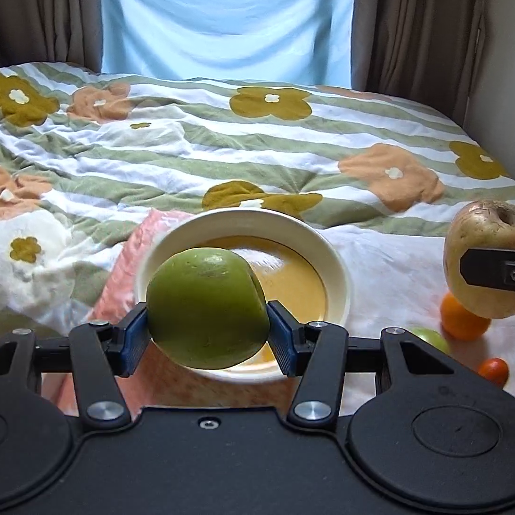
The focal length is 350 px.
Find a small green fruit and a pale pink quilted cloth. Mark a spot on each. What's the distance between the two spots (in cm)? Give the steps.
Small green fruit: at (207, 303), depth ≈ 12.0 cm
Pale pink quilted cloth: at (159, 381), depth ≈ 27.4 cm
Difference in the image plane ≈ 11.0 cm
Depth difference = 27.4 − 12.0 = 15.4 cm
Distance = √(difference in the image plane² + depth difference²) = √(11.0² + 15.4²) = 18.9 cm
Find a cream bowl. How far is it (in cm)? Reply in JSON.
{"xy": [275, 226], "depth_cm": 37.5}
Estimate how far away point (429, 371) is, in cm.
7.7
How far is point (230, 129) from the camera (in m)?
0.953
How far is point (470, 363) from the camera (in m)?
0.258
